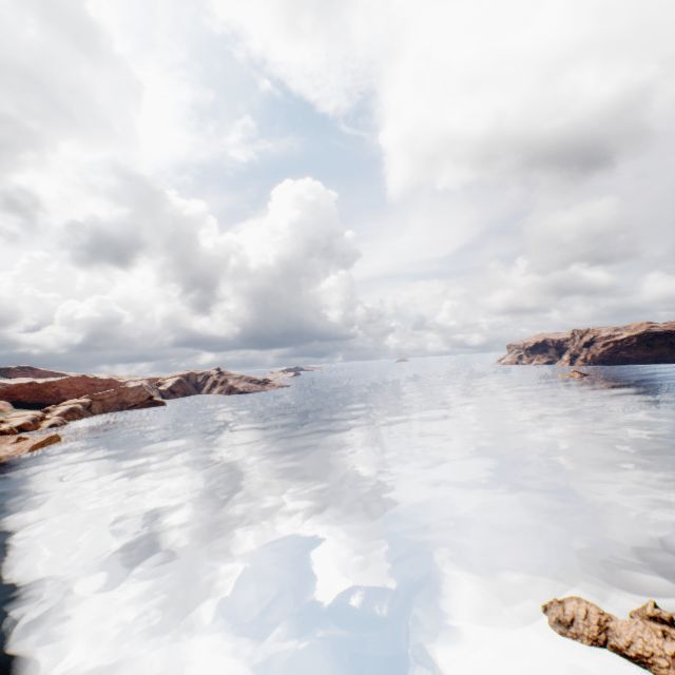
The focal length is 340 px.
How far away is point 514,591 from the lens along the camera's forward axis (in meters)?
16.2

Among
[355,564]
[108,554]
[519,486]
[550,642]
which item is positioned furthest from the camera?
[519,486]

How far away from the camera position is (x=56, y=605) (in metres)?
17.7

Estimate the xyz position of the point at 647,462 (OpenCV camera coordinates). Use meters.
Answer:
(28.40, 11.47, 30.97)

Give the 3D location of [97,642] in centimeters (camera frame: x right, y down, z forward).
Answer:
(-1070, 1361, 1505)

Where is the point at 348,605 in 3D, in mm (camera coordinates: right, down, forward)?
(529, 12812, 16109)

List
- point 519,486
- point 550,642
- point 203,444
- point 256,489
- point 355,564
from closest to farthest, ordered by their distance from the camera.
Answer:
point 550,642 < point 355,564 < point 519,486 < point 256,489 < point 203,444

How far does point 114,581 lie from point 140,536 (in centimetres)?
526

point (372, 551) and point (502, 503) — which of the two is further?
point (502, 503)

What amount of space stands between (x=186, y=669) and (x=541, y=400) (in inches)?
2792

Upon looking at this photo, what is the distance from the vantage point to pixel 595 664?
1229 cm

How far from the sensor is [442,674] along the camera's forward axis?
40.6 ft

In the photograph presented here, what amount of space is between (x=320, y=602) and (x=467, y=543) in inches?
379

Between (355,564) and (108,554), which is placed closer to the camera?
(355,564)

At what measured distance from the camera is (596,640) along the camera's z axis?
515 inches

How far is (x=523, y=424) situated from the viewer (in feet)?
159

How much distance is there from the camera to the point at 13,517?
96.7ft

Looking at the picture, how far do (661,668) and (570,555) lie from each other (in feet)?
23.3

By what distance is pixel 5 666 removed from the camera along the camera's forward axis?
14180mm

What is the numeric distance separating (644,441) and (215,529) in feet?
146

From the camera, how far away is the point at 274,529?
935 inches

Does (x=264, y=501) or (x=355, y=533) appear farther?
(x=264, y=501)

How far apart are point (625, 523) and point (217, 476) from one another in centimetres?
3463
